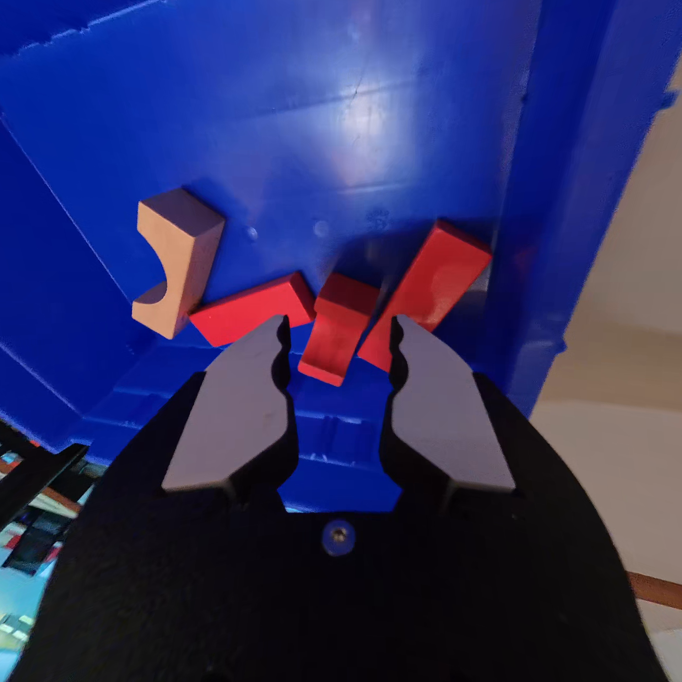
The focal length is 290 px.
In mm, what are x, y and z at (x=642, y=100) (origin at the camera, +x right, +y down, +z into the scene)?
(68, -55, 65)

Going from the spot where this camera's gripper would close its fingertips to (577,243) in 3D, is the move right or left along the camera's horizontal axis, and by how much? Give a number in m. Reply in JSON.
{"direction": "right", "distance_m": 0.071}

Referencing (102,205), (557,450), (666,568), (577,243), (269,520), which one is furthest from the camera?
(666,568)

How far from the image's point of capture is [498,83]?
103 millimetres

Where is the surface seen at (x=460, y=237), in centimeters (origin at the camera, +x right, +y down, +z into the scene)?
(5.3, -4.6, 12.6)

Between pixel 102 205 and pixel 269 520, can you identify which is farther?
pixel 102 205

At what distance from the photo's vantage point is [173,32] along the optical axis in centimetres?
11.7

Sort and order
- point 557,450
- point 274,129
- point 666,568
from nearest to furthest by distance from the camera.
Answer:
point 274,129, point 557,450, point 666,568

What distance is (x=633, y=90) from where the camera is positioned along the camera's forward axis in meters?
0.064

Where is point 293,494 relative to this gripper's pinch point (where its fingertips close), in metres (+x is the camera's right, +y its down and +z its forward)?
(-0.024, 0.090, 0.005)

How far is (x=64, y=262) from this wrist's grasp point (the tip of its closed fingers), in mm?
193

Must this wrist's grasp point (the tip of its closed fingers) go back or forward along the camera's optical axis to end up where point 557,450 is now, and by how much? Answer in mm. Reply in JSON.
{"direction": "forward", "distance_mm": 75}

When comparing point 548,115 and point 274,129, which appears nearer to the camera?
point 548,115

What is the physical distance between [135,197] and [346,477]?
20.1cm

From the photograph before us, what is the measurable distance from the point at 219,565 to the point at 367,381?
0.149 m

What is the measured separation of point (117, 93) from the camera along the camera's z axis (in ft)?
0.448

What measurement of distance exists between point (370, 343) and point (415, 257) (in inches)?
2.27

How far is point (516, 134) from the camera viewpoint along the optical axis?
0.361 feet

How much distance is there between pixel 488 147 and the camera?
0.377ft

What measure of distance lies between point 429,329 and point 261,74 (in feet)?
0.451

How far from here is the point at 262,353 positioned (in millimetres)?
99

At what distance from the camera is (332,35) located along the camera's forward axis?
0.106m

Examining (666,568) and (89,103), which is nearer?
(89,103)

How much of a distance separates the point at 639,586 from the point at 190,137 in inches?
22.22

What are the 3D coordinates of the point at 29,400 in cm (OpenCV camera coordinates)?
(-19.7, 3.8, 18.1)

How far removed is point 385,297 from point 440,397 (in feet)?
0.319

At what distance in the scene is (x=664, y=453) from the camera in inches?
7.63
